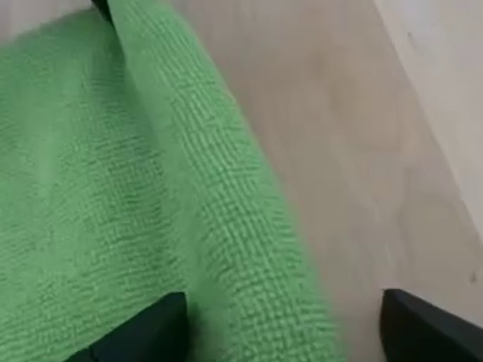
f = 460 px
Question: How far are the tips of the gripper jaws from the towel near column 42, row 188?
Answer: 8.7 cm

